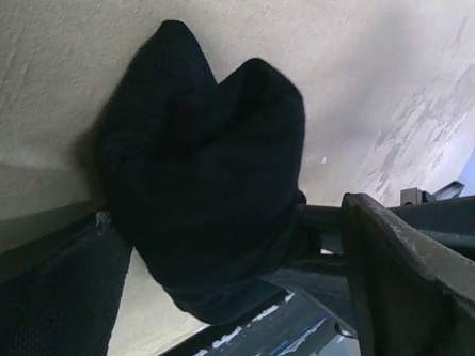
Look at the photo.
Question: what is distance of the fabric located at column 202, row 137 to the camera
A) 0.064 meters
B) 0.128 meters
Answer: B) 0.128 meters

Question: What would you say the width of the fabric located at column 202, row 137 is?
A) 0.069 meters
B) 0.041 meters
C) 0.025 meters
Answer: A) 0.069 meters

